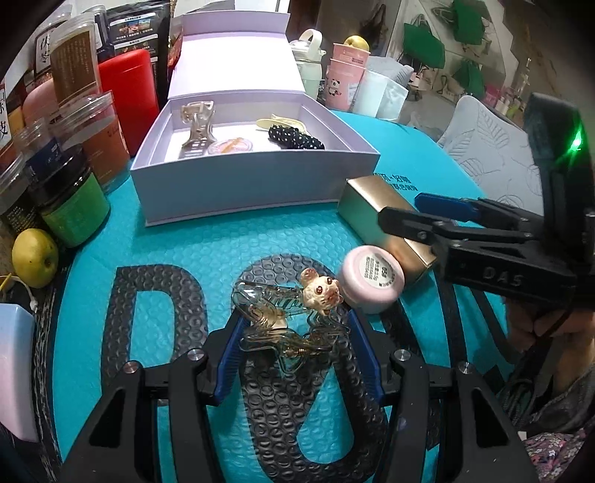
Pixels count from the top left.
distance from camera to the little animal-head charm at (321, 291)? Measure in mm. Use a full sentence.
The camera is separated from the little animal-head charm at (321, 291) by 102 millimeters.
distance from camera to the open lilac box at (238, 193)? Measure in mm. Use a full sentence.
The camera is separated from the open lilac box at (238, 193) by 182 millimeters.
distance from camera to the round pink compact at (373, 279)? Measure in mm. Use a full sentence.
The camera is separated from the round pink compact at (373, 279) by 148 millimeters.
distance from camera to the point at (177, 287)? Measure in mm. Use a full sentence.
The camera is separated from the point at (177, 287) by 144 millimeters.
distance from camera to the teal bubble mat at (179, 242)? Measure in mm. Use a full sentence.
The camera is separated from the teal bubble mat at (179, 242) by 167 millimeters.
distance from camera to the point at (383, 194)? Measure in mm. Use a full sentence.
The camera is separated from the point at (383, 194) by 184 millimeters.
